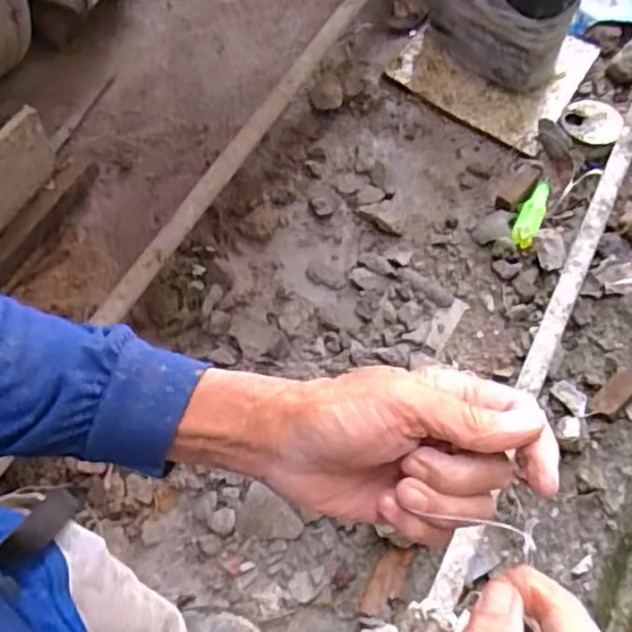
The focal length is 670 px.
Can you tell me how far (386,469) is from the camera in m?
0.339

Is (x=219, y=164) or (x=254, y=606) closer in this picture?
(x=254, y=606)

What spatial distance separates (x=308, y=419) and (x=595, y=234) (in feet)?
4.629

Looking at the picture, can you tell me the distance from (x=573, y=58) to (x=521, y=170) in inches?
20.27

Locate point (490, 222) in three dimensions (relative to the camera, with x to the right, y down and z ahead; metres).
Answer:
(0.469, -0.252, 1.795)

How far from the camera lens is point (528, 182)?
1.860 m

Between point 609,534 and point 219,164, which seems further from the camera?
point 219,164

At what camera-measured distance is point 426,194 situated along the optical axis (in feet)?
6.134

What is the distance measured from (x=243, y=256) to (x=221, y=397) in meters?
1.328

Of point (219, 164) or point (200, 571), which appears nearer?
point (200, 571)

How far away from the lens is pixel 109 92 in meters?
1.906

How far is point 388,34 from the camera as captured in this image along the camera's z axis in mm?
2175

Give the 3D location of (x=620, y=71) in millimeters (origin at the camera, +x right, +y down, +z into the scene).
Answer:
(944, -758, 2063)

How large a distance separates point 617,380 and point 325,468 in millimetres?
1376

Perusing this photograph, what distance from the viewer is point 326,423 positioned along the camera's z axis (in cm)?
31.3

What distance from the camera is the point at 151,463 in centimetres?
36.3

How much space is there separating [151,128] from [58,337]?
1615 mm

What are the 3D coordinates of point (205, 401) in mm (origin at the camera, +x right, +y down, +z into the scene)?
(-56, 44, 339)

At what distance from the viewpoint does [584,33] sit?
7.090 ft

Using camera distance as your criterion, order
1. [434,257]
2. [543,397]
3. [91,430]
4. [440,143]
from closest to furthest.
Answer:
1. [91,430]
2. [543,397]
3. [434,257]
4. [440,143]

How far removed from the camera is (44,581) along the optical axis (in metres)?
0.478

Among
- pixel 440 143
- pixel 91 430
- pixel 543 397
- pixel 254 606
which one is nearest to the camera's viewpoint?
pixel 91 430

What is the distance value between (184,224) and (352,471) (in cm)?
120.1
